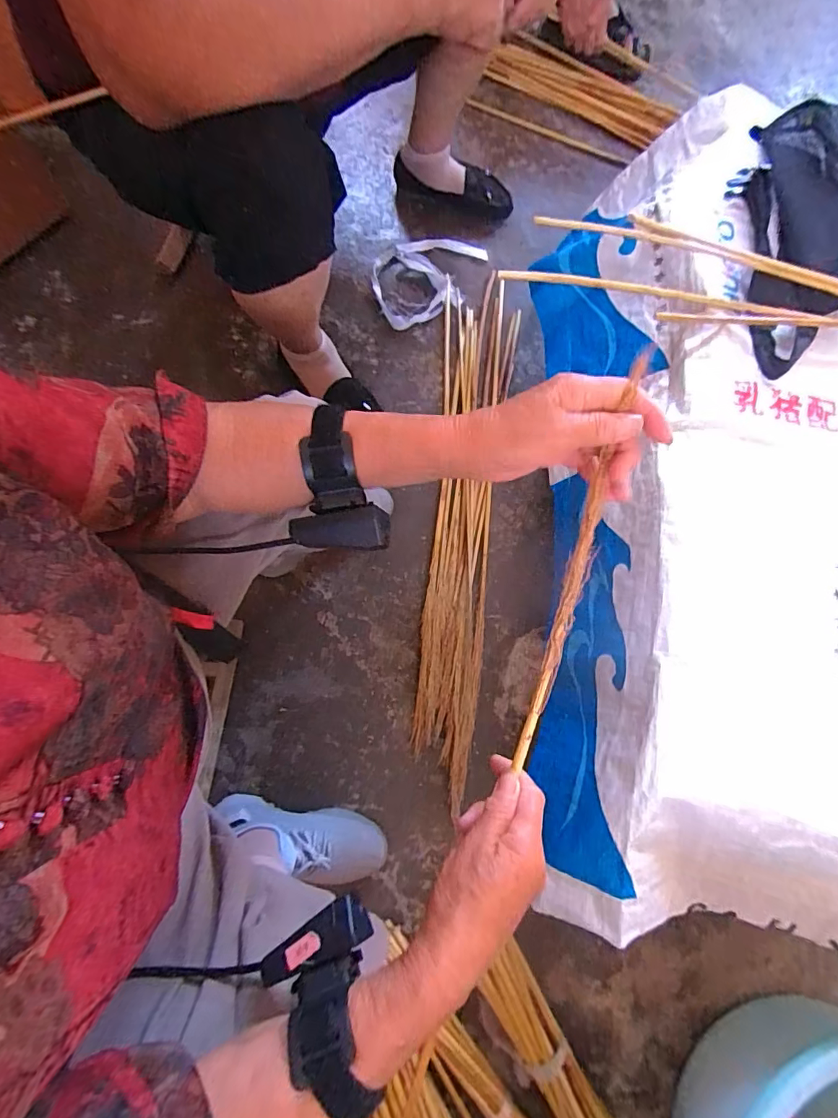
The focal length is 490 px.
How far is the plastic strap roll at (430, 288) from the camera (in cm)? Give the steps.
Opposite edges: (374, 263), (486, 263)
True span: about 21.9 cm
Span in the image = 486 - 374 = 112 px
Distance from the camera = focal length * true span / span in the image = 490 * 21.9 / 112 = 95.8 cm
